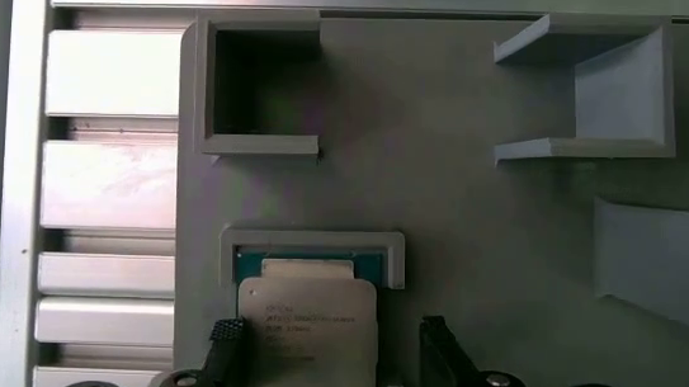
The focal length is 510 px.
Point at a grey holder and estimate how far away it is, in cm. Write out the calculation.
Pixel: (621, 55)
Opposite edges: (582, 16), (585, 157)
Apparent span = sqrt((585 - 582)**2 + (157 - 16)**2) = 141 px
Physical span ~ 3.8 cm
Depth = focal length * physical span / apparent span = 510 * 3.8 / 141 = 13.7 cm
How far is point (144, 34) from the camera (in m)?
0.181
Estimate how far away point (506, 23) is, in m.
0.173
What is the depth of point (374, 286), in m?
0.158
